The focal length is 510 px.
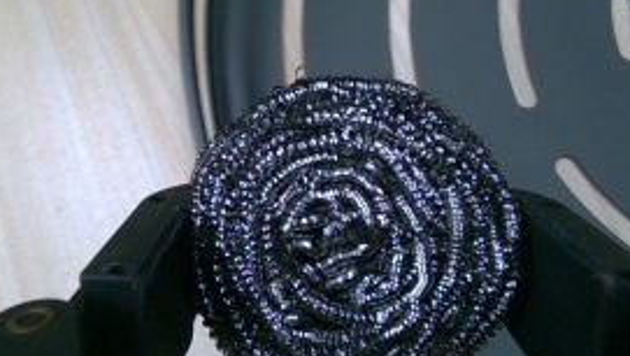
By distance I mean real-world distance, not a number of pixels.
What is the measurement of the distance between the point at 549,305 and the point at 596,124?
5.02 inches

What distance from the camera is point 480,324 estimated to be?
7.5 cm

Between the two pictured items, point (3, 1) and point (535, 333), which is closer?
point (535, 333)

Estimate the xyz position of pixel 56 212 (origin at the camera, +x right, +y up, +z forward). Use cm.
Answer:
(-9.7, -1.3, 18.5)

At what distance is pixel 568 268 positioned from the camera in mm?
73

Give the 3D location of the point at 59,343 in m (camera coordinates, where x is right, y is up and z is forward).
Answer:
(-0.030, -0.020, 0.059)

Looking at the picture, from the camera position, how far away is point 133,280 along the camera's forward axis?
2.48 inches

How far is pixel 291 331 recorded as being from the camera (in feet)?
0.239

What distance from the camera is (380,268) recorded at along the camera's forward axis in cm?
7.2

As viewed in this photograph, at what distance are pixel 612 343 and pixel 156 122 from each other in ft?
0.535

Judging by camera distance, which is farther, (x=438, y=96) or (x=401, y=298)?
(x=438, y=96)

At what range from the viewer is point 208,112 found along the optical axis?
0.189 metres

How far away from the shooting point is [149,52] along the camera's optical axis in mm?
194

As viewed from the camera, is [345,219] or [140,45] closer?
[345,219]

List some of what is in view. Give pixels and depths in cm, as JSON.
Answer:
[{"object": "round steel-wool scourer", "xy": [352, 252], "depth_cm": 7.3}, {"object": "dark grey corner shelf tray", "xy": [547, 43], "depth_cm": 18.7}]

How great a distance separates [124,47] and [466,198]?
0.533 feet

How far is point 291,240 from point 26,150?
0.522 ft

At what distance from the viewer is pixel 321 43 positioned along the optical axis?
7.48 inches
